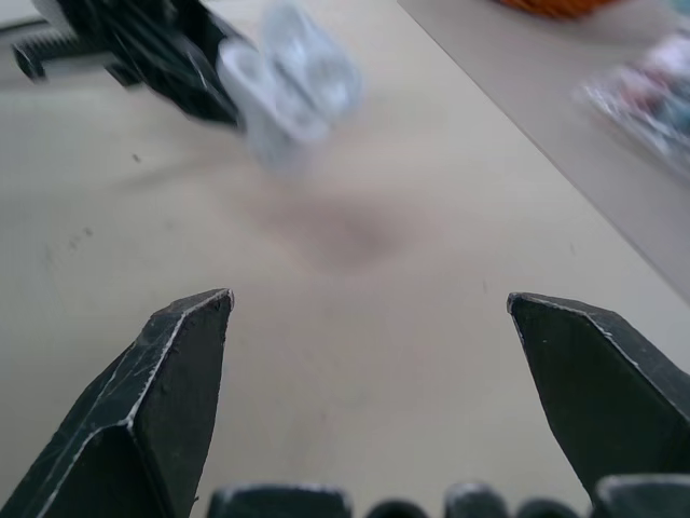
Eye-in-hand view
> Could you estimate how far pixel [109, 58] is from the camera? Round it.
0.19 metres.
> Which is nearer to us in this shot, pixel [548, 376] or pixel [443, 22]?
Pixel [548, 376].
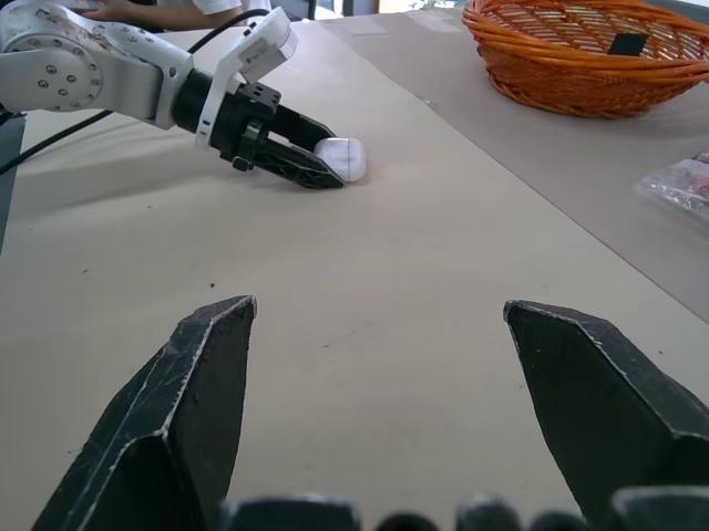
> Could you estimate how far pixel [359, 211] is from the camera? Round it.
0.32 metres.
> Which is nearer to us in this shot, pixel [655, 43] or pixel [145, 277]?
Pixel [145, 277].
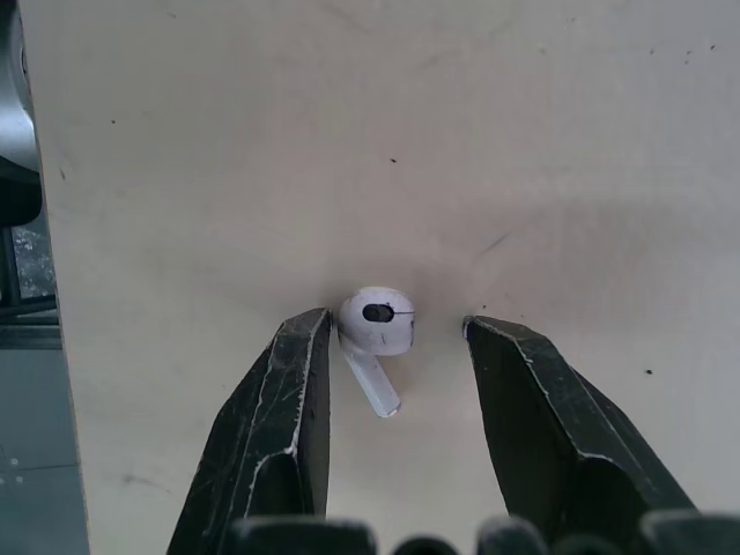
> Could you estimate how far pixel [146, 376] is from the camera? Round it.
0.10 metres.
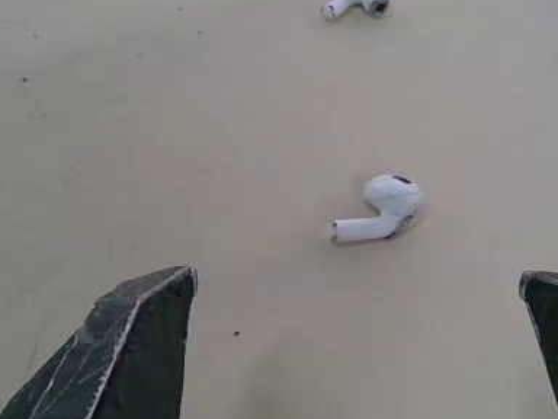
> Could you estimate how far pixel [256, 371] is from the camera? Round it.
0.13 metres.
